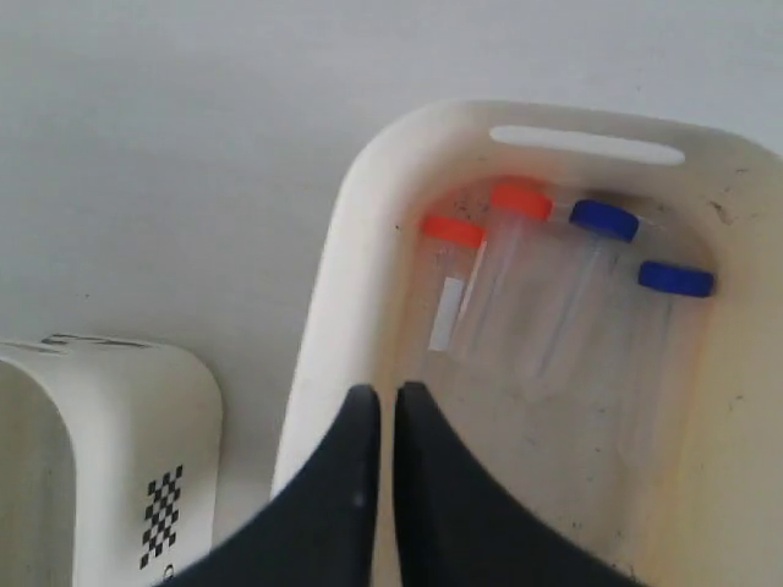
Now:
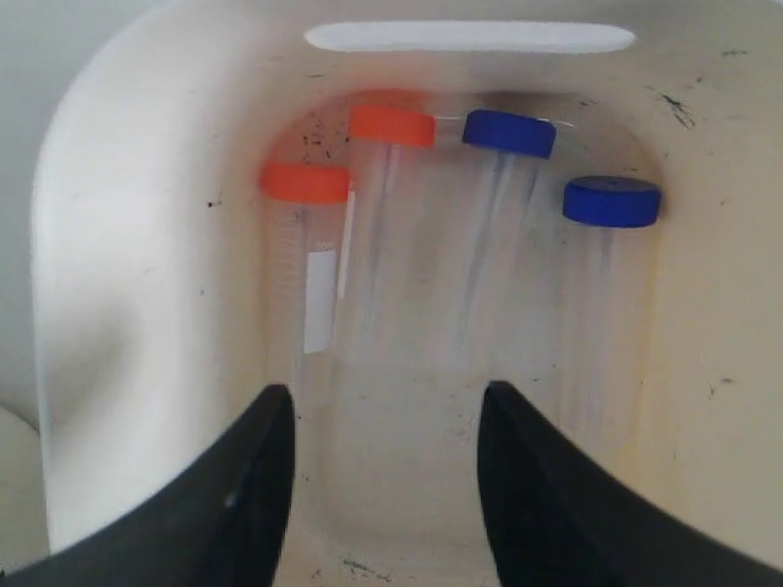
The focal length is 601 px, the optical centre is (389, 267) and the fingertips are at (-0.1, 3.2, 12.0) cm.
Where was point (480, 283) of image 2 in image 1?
[567, 327]
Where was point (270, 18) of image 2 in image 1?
[476, 116]
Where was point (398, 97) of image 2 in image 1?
[528, 183]
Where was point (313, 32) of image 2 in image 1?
[496, 128]
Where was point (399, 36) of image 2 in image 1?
[544, 135]
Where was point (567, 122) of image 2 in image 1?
[648, 219]
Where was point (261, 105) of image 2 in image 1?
[441, 172]
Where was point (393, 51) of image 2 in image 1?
[537, 146]
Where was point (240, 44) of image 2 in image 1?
[453, 129]
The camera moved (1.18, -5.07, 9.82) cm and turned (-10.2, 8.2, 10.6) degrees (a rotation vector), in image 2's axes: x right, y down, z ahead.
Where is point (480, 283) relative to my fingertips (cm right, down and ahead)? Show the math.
Same point in image 1: (567, 327)
Lens distortion: small
Corrected for the turn = (567, 327) rotated by (10.2, -8.2, -10.6) degrees = (475, 195)
Disparity in y = 195 − 283 = -88 px
Pixels from centre = 195 − 267 = -72 px
Depth = (focal length × move down − pixels from centre × move ahead) ÷ disparity = (601 × (-5.07) − (-72) × 9.82) ÷ (-88) = (-3047.07 − (-707.04)) ÷ (-88) = -2340.03 ÷ (-88) = 26.6 cm
Right of the camera = (x − centre x) × depth ÷ focal length = (480 − 389) × 26.6 ÷ 601 = 4.0 cm
Down from the camera = (y − centre y) × depth ÷ focal length = (283 − 267) × 26.6 ÷ 601 = 0.7 cm
Offset = (right, down, depth) − fingertips = (4.0, 0.7, 26.6) − (-0.1, 3.2, 12.0) = (4.1, -2.5, 14.6) cm
Between the fingers? no
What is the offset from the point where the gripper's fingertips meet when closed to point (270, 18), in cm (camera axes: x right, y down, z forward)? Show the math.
Same point in image 1: (476, 116)
Lens distortion: small
Corrected for the turn = (476, 116) rotated by (10.2, -8.2, -10.6) degrees = (351, -9)
Disparity in x = 351 − 270 = 81 px
Pixels from centre = 351 − 389 = -38 px
Depth = (focal length × move right − pixels from centre × move ahead) ÷ disparity = (601 × 1.18 − (-38) × 9.82) ÷ 81 = (709.18 − (-373.16)) ÷ 81 = 1082.34 ÷ 81 = 13.4 cm
Right of the camera = (x − centre x) × depth ÷ focal length = (270 − 389) × 13.4 ÷ 601 = -2.7 cm
Down from the camera = (y − centre y) × depth ÷ focal length = (18 − 267) × 13.4 ÷ 601 = -5.6 cm
Offset = (right, down, depth) − fingertips = (-2.7, -5.6, 13.4) − (-0.1, 3.2, 12.0) = (-2.6, -8.8, 1.4) cm
Between the fingers? no
